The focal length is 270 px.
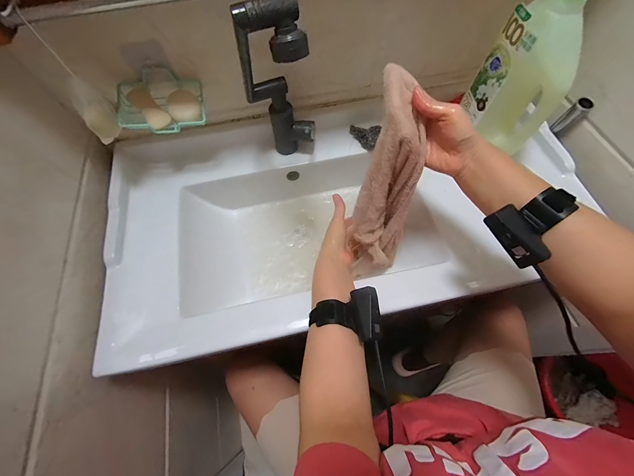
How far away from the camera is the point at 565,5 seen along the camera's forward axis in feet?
1.229

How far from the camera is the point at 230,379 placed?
1.941ft

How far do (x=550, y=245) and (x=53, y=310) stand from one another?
64.8cm

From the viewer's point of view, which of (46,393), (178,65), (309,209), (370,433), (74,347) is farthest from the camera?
(309,209)

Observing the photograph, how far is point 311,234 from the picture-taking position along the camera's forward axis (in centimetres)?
64.5

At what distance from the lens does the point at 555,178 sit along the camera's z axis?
1.805 ft

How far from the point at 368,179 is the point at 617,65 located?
0.506 metres

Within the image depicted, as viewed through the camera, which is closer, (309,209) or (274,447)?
(274,447)

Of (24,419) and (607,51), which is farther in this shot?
(607,51)

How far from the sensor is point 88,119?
41.0cm

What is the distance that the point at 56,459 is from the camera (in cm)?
34.0

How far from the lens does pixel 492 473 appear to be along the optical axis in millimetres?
255

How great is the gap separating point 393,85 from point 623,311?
13.38 inches

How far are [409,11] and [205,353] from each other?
0.666 metres

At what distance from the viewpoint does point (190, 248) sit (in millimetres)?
537

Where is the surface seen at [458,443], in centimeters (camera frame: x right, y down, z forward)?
(17.1, 24.7, 32.3)

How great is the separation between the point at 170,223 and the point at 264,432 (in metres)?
0.449

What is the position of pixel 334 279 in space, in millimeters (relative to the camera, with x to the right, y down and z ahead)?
(27, 63, 410)

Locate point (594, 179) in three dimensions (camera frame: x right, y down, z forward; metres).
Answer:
(0.555, -0.117, 0.536)

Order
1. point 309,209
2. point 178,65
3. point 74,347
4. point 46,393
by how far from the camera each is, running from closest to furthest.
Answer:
point 46,393 → point 74,347 → point 178,65 → point 309,209

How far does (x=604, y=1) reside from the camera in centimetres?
47.3

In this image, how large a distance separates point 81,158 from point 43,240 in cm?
19.2

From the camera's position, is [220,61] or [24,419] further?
[220,61]
